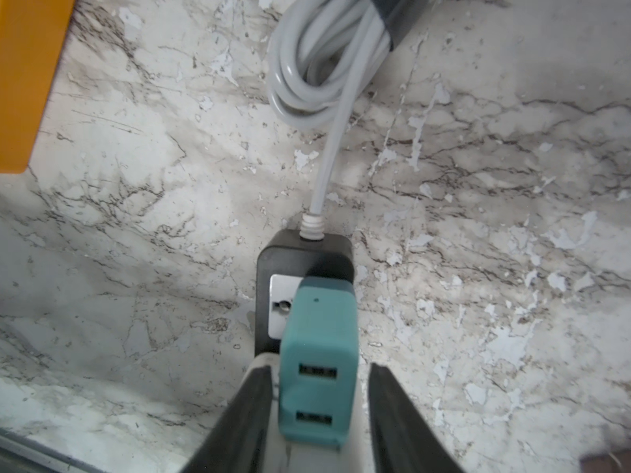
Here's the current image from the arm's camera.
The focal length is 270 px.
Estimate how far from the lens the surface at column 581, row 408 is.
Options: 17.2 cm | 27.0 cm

17.2 cm

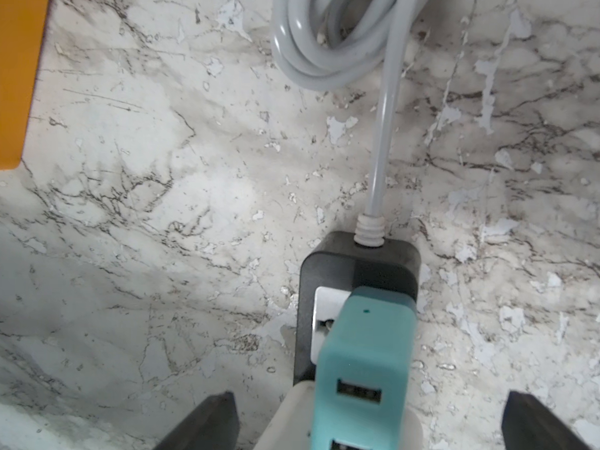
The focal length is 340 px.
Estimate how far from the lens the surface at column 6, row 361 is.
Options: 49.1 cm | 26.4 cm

26.4 cm

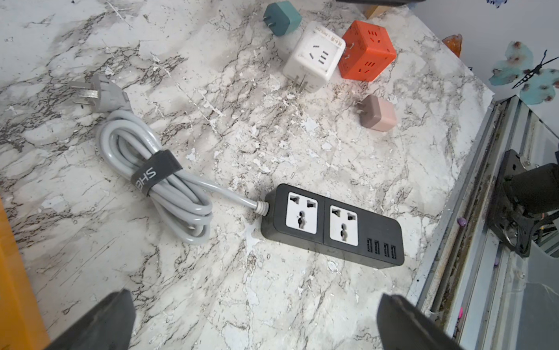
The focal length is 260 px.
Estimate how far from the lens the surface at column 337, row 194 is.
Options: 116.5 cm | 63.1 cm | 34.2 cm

34.2 cm

